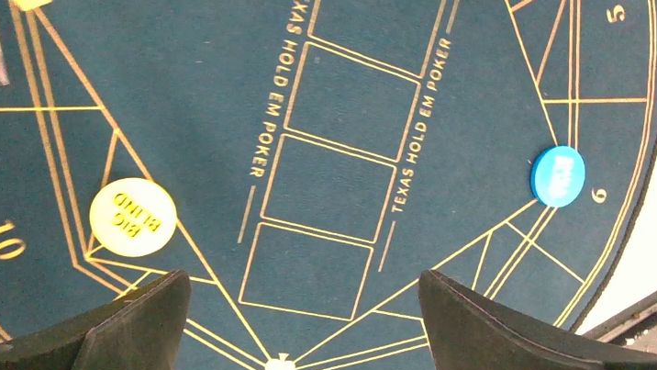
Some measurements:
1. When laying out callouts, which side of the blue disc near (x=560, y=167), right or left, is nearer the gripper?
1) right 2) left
2
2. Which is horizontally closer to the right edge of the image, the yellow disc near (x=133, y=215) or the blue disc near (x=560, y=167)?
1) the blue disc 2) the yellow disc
1
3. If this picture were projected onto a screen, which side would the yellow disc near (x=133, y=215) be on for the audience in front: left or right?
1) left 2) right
1
